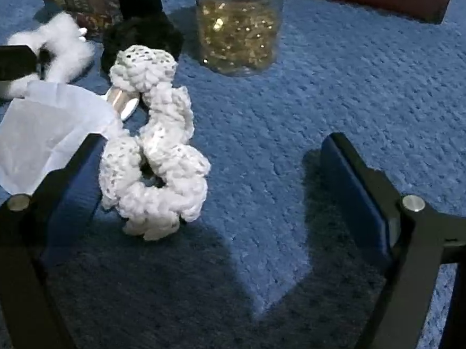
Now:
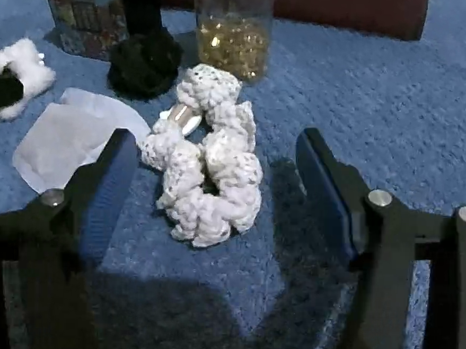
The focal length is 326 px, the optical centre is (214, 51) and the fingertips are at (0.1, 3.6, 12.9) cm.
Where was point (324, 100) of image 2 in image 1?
[337, 93]
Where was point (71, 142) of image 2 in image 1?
[36, 142]
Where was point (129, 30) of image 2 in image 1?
[122, 12]
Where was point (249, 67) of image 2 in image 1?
[256, 54]
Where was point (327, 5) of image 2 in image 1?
out of view
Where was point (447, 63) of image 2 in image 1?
out of view
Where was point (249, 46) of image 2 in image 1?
[256, 31]
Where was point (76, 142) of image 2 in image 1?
[41, 141]
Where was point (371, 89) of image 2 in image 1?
[388, 80]
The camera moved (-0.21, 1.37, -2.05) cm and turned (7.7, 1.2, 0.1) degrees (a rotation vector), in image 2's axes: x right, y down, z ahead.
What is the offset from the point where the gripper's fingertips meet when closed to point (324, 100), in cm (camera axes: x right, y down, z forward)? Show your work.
In image 1: (337, 93)
Lens distortion: small
Corrected for the turn = (337, 93) rotated by (-7.7, -1.2, -0.1) degrees = (333, 138)
Disparity in y = 138 - 100 = 38 px
Pixels from centre = 138 - 51 = 87 px
Depth = (focal length * move down - pixels from centre * move ahead) / disparity = (326 * 1.37 - 87 * (-2.05)) / 38 = (446.62 - (-178.35)) / 38 = 624.97 / 38 = 16.4 cm
Right of the camera ≈ 5.8 cm
Down from the camera ≈ 2.6 cm
From the fingertips = (right, down, depth) - fingertips = (5.8, 2.6, 16.4) - (0.1, 3.6, 12.9) = (5.7, -1.0, 3.5) cm
Would closing now pinch that exact spot? no
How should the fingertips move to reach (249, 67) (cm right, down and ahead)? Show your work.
In image 1: (256, 54)
Lens distortion: small
Corrected for the turn = (256, 54) rotated by (-7.7, -1.2, -0.1) degrees = (250, 98)
Disparity in y = 98 - 67 = 31 px
Pixels from centre = 98 - 51 = 47 px
Depth = (focal length * move down - pixels from centre * move ahead) / disparity = (326 * 1.37 - 47 * (-2.05)) / 31 = (446.62 - (-96.35)) / 31 = 542.97 / 31 = 17.5 cm
Right of the camera = (x - centre x) * depth / focal length = (249 - 214) * 17.5 / 326 = 1.9 cm
Down from the camera = (y - centre y) * depth / focal length = (67 - 51) * 17.5 / 326 = 0.9 cm
From the fingertips = (right, down, depth) - fingertips = (1.9, 0.9, 17.5) - (0.1, 3.6, 12.9) = (1.8, -2.7, 4.6) cm
Would closing now pinch that exact spot? no
